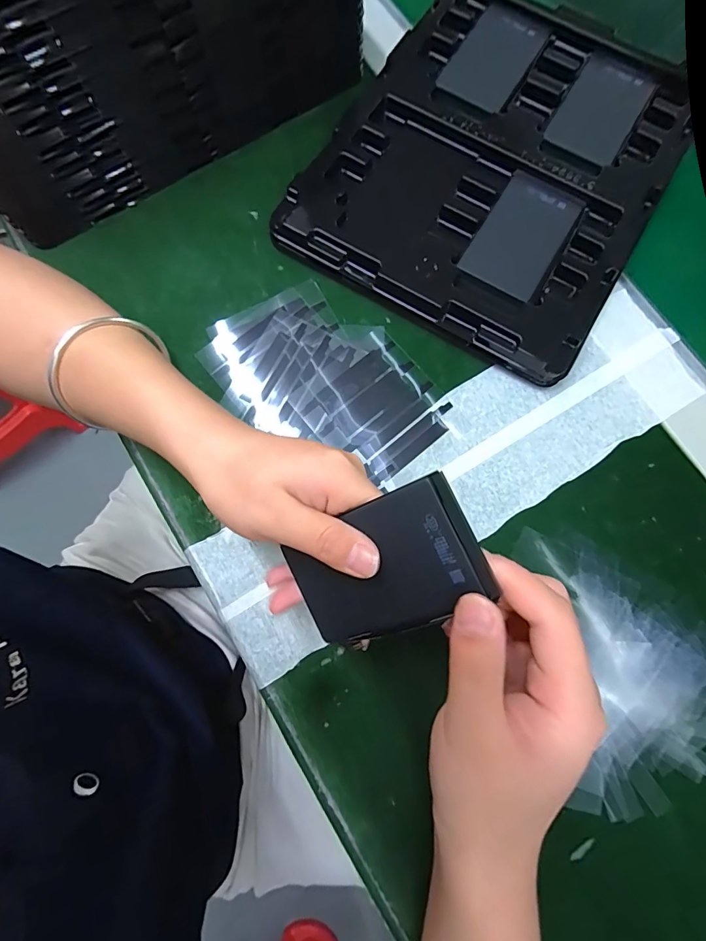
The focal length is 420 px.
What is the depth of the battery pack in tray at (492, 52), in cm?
32.3
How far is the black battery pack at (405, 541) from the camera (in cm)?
18.5
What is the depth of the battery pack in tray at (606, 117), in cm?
32.1
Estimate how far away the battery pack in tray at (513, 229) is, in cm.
28.5
